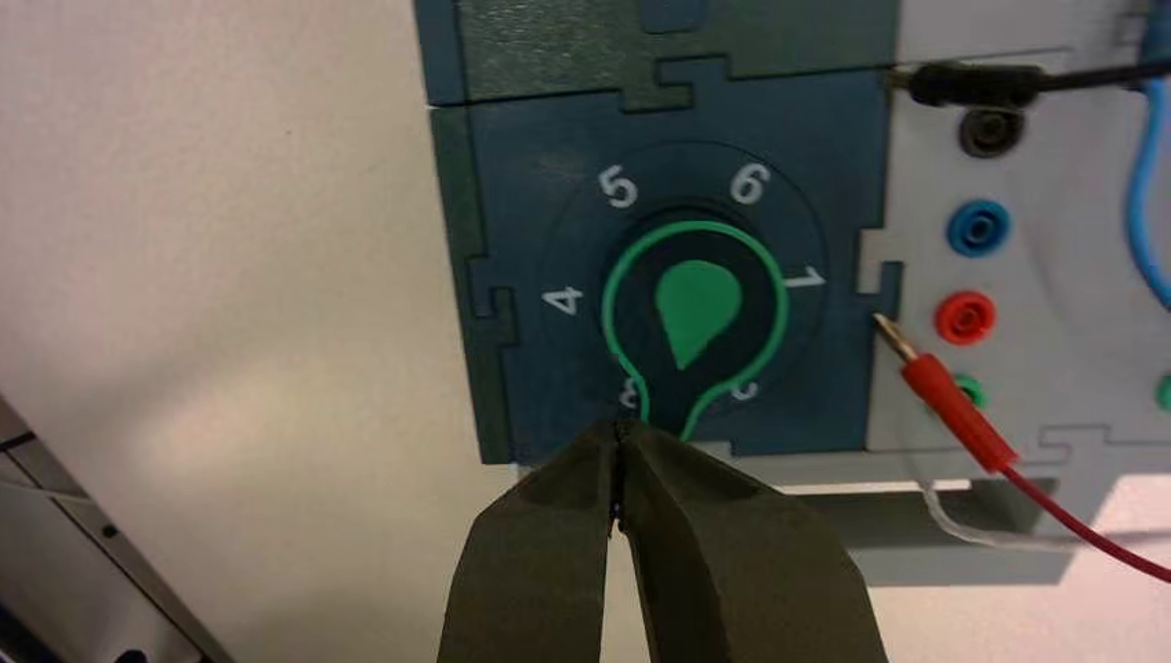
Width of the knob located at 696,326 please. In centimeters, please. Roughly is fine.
4 centimeters
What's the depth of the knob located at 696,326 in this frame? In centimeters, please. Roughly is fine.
13 centimeters
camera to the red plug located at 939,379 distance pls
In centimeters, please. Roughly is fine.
13 centimeters
